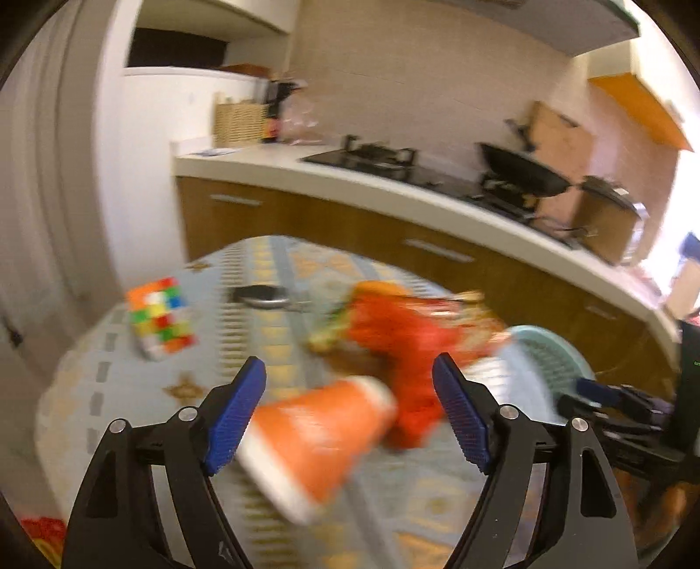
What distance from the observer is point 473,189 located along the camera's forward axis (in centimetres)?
69.0

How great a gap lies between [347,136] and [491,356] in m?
0.723

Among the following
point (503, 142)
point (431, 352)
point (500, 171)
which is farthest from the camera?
point (503, 142)

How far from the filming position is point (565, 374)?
0.444 m

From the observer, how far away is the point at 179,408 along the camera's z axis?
0.187 metres

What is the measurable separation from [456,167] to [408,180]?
502 mm

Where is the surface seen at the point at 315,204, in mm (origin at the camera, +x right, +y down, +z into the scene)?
(-72, -180, 538)

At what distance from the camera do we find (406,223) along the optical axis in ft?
1.676

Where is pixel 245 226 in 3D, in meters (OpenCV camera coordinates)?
(-0.255, -0.156, 0.608)

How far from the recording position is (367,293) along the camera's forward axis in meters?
0.339

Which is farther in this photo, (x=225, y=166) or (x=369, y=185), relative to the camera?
(x=225, y=166)

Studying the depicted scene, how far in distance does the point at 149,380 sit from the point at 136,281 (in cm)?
51.1

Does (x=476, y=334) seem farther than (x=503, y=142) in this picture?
No

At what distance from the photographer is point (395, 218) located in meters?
0.513

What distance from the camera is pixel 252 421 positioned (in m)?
0.160

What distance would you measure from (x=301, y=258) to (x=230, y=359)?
0.211 meters

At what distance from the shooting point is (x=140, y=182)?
1.498 feet
